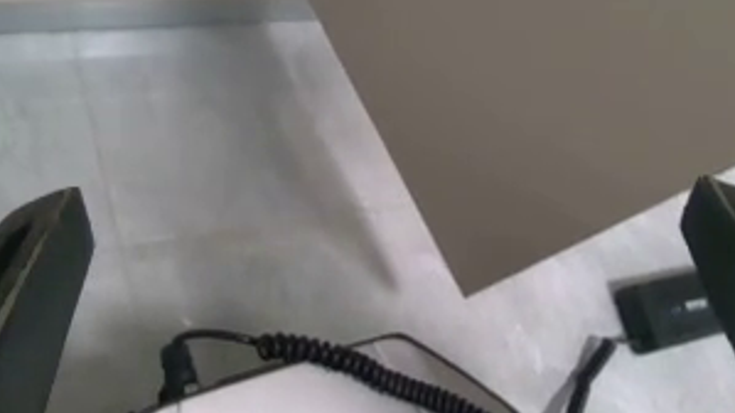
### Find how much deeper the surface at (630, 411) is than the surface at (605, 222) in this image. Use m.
Approximately 0.384 m.

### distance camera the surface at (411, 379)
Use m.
It's roughly 0.663 m from the lens.

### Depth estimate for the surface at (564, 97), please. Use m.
Somewhere near 0.684 m.

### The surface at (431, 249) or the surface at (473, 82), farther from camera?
The surface at (431, 249) sits farther back.

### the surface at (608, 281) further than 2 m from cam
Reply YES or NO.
NO

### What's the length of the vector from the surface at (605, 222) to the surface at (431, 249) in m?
I get 0.361 m.

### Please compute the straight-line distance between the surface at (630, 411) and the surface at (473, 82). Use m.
approx 0.558 m

